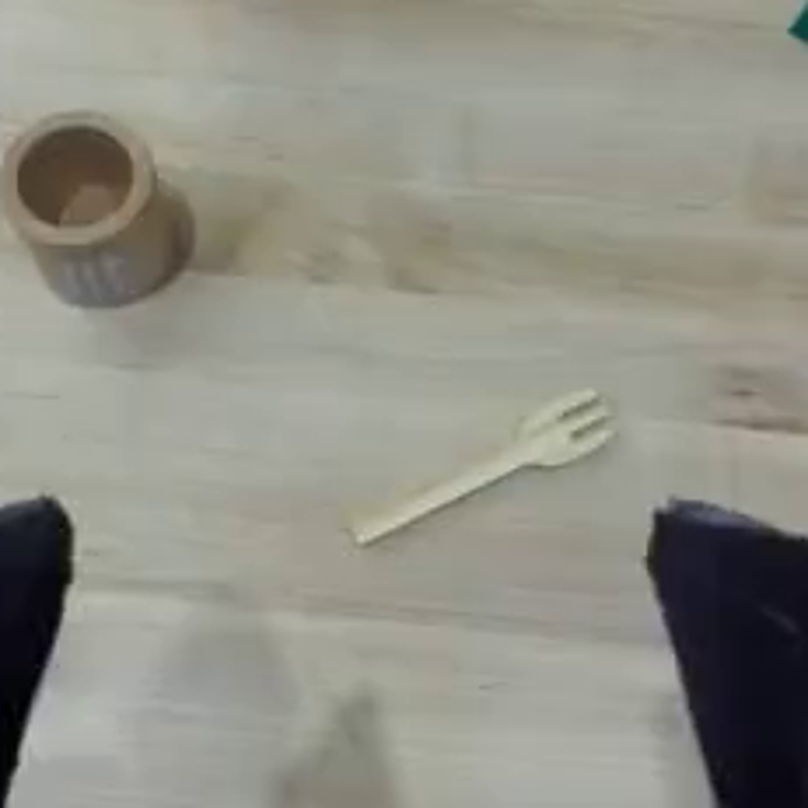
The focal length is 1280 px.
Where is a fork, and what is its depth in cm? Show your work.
Position in the image: (487, 473)
Endpoints: (351, 537), (608, 409)
Size in pixels = sqrt((608 - 351)^2 + (537 - 409)^2) = 287 px
Actual size ≈ 11.4 cm
Depth = focal length * actual size / size in pixels = 1280 * 11.4 / 287 = 50.8 cm
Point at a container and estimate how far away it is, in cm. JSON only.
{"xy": [82, 201], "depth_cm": 51.1}
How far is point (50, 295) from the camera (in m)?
0.527
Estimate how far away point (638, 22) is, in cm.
56.7
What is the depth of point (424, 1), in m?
0.570
